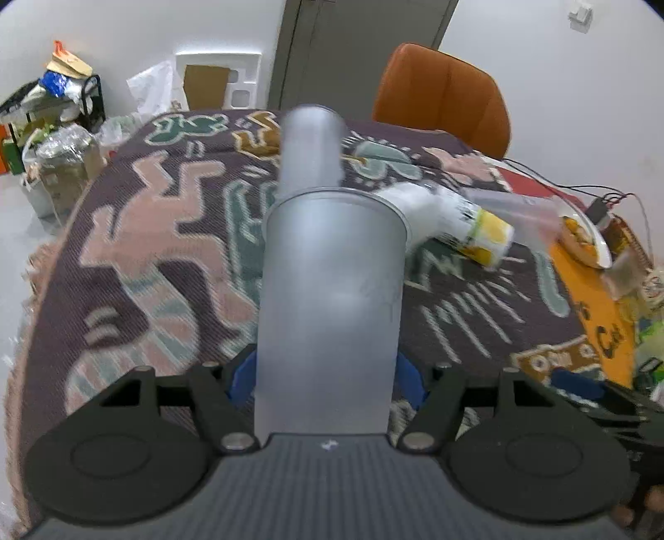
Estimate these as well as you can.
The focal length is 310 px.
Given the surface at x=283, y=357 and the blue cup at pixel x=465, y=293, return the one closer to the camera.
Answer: blue cup not visible
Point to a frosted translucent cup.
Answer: x=328, y=307
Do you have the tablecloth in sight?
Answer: yes
